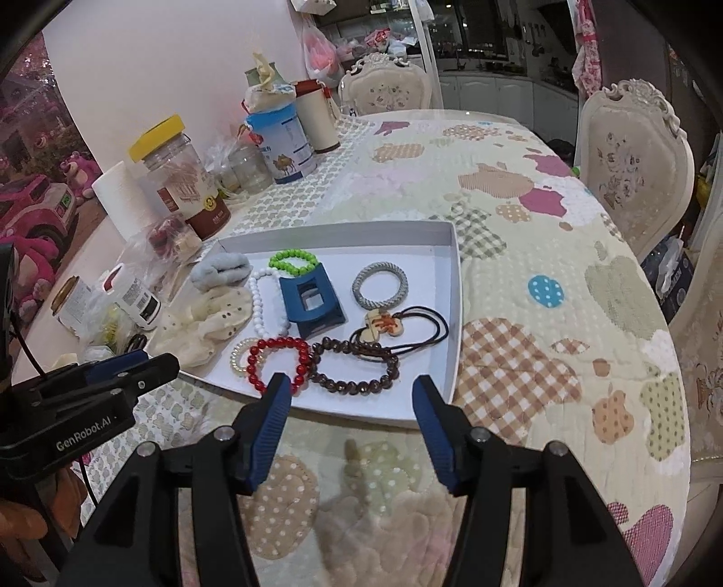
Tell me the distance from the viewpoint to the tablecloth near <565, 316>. about 20.1 centimetres
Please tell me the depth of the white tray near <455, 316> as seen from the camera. about 21.4 centimetres
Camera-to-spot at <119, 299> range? about 30.0 centimetres
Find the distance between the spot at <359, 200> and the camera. about 40.5 centimetres
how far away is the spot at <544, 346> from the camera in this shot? about 19.3 centimetres
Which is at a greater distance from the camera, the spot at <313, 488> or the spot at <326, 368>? the spot at <326, 368>
